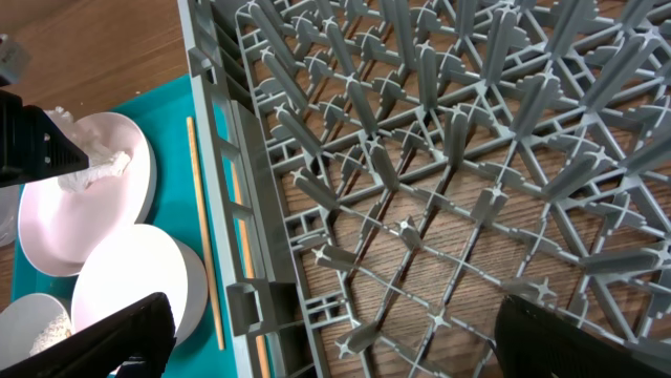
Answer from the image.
| lateral move to align with the chopstick at [211, 272] | left by 115 millimetres |
| TCP lateral offset to the grey plastic lattice dish rack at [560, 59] | right by 183 millimetres |
| fingertip-to-white bowl at [141, 264] distance | 302 millimetres |
| TCP to the chopstick at [211, 272] along tool axis | 185 millimetres |
| the grey plastic lattice dish rack forward distance from tips along the gripper's pointing direction | 221 millimetres |
